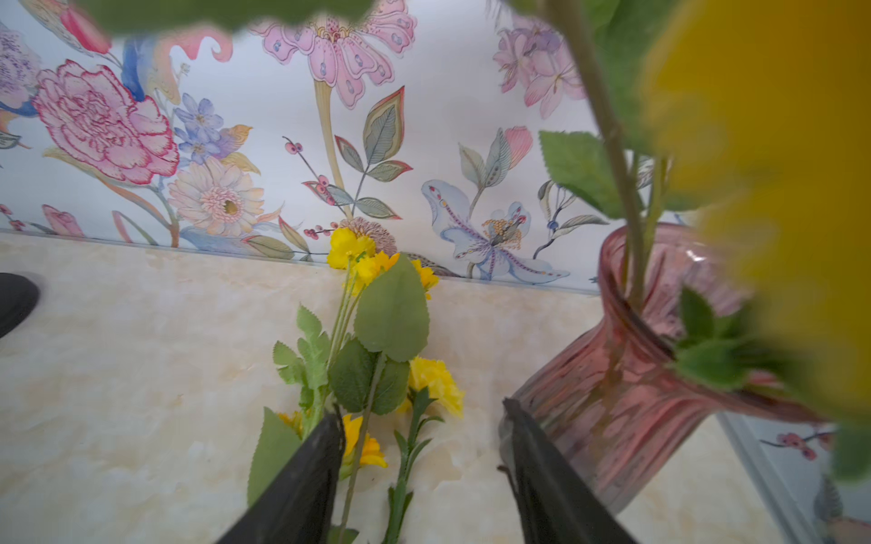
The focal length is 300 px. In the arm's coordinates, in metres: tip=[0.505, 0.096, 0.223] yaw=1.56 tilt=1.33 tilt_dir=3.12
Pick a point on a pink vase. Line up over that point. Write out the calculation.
Pink vase: at (612, 414)
Where the gripper would land: below the picture
Error right in the picture ≈ 0.117 m
Error up in the picture ≈ 0.044 m
Picture right, in the arm's axes = (cos(yaw), sin(yaw)) = (cos(1.56), sin(1.56)) = (0.011, 1.000)
Picture up, in the arm's axes = (-sin(yaw), cos(yaw)) = (-1.000, 0.011)
Move = error right × picture right + error up × picture up = 0.117 × (0.011, 1.000) + 0.044 × (-1.000, 0.011) = (-0.043, 0.117) m
New position = tip + move = (0.505, 0.096) + (-0.043, 0.117) = (0.462, 0.213) m
Distance to move = √((-0.043)² + 0.117²) = 0.125 m
Already lined up (within 0.02 m)? 0.125 ≥ 0.02, so no
